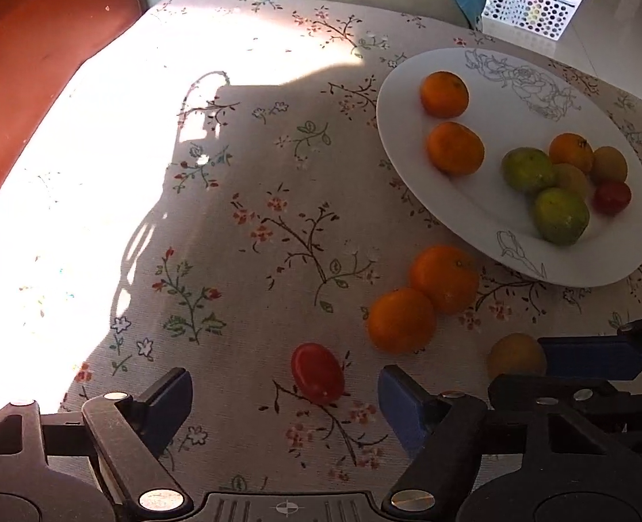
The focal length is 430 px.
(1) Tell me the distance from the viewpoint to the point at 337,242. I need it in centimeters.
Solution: 21.7
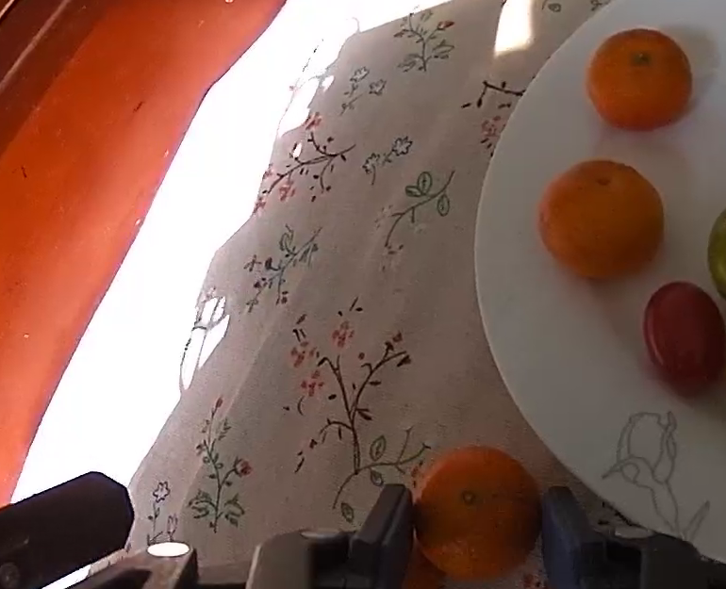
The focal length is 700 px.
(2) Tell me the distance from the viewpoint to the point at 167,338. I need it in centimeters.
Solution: 31.4
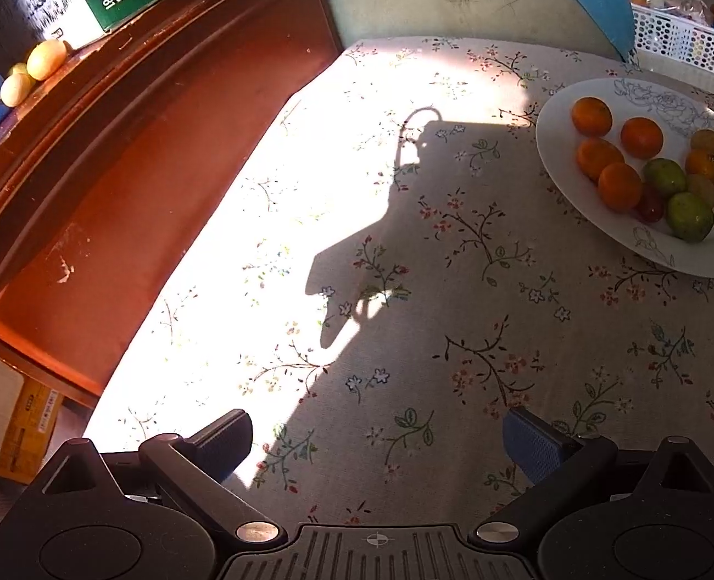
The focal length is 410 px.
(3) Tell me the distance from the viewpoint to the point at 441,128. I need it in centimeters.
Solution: 30.2
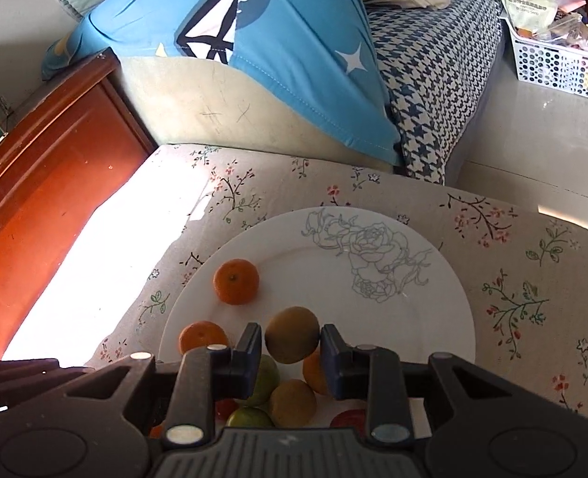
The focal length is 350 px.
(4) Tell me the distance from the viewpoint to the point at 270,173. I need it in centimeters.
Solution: 31.4
